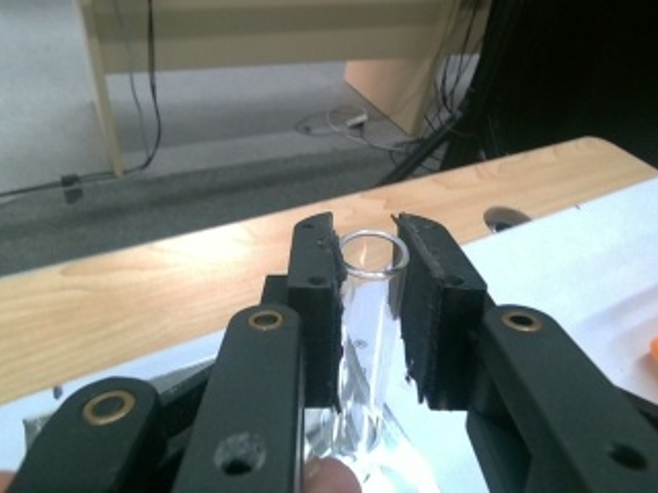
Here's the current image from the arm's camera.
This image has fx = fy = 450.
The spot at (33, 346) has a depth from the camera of 9.5 inches.
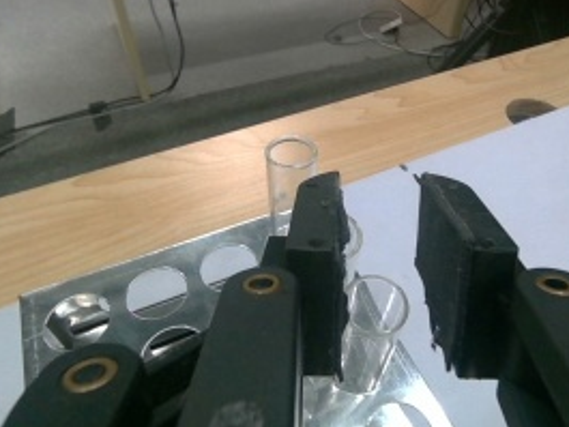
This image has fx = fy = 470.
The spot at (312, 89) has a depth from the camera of 61.1 inches.
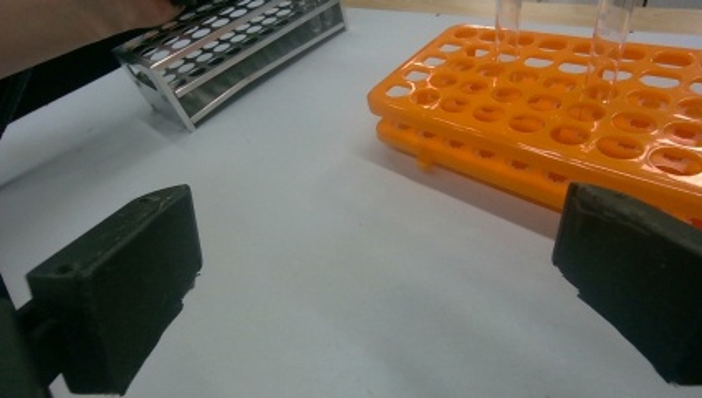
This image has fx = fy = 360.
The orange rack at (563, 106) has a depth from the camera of 7.9 inches.
